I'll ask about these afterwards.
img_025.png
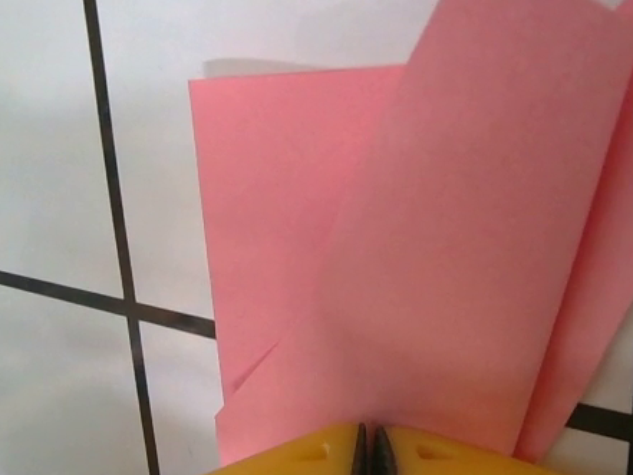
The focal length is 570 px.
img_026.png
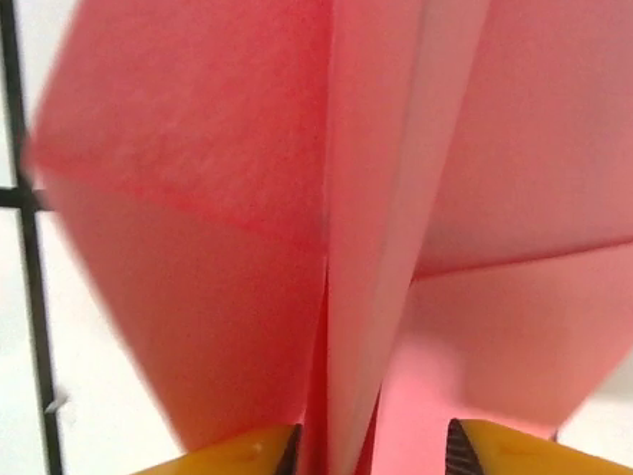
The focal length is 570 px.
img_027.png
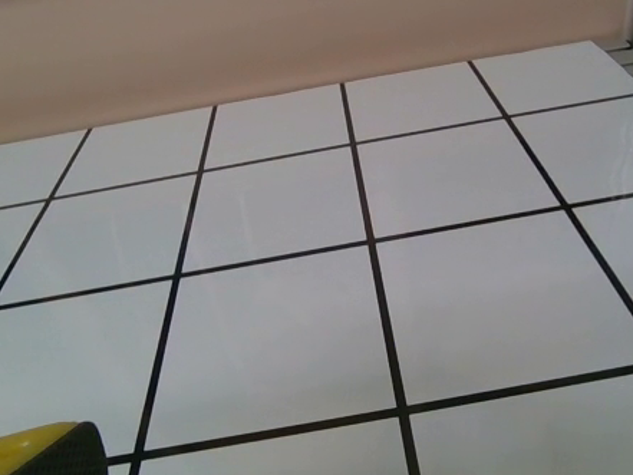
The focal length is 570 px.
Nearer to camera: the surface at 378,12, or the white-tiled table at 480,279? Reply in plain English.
In the comparison between the surface at 378,12 and the white-tiled table at 480,279, the closer to the camera is the white-tiled table at 480,279.
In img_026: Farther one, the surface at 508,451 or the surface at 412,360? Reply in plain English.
Ranking the surface at 508,451 and the surface at 412,360 by depth, the farther comes out as the surface at 412,360.
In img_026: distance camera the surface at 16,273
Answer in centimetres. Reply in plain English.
Measured from the camera, the surface at 16,273 is 11.4 cm away.
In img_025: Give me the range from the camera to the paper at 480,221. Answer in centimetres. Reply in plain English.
The estimated depth of the paper at 480,221 from the camera is 7.2 cm.
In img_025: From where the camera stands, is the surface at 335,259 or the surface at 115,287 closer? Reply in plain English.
Comparing the surface at 335,259 and the surface at 115,287, the smaller distance from the camera belongs to the surface at 335,259.
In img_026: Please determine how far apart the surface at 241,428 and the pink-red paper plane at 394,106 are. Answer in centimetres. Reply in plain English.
Between the surface at 241,428 and the pink-red paper plane at 394,106, the distance is 6.6 cm.
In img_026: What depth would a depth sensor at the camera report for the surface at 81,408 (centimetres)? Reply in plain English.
The surface at 81,408 is at a depth of 11.9 cm.
